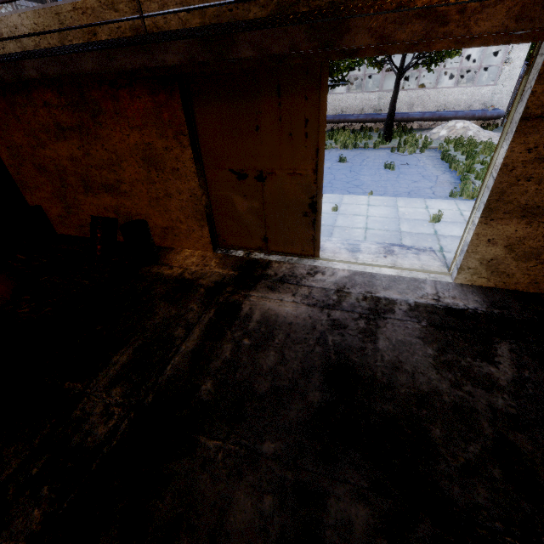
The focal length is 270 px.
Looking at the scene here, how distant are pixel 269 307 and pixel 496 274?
444 centimetres

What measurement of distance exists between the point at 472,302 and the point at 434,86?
934 inches

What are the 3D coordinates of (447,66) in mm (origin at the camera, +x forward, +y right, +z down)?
(39125, 25248, -29527)

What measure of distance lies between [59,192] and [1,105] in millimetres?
2172

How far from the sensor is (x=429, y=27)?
204 centimetres

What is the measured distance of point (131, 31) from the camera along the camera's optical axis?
4820mm

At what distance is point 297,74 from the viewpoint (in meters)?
4.68

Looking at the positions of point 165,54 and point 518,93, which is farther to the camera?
point 518,93

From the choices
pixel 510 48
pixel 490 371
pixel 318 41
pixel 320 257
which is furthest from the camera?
pixel 510 48

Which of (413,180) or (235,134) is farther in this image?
(413,180)

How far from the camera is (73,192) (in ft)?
24.7

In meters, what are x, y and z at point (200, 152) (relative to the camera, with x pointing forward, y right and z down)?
(6.00, -1.59, -2.64)

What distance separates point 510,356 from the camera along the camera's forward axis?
4.13 meters

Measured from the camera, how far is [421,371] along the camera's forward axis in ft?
13.1

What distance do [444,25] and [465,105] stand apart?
26113 mm

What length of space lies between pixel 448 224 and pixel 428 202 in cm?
186

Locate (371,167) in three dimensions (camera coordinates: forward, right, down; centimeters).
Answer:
(1428, 524, -551)

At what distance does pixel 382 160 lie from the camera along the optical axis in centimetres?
1526

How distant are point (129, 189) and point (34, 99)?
2.70 meters

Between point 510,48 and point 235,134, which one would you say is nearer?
point 235,134

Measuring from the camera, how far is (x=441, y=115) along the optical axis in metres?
20.3

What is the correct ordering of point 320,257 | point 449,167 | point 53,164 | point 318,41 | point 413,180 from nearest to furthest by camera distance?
point 318,41, point 320,257, point 53,164, point 413,180, point 449,167

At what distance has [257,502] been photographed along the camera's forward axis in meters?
2.88
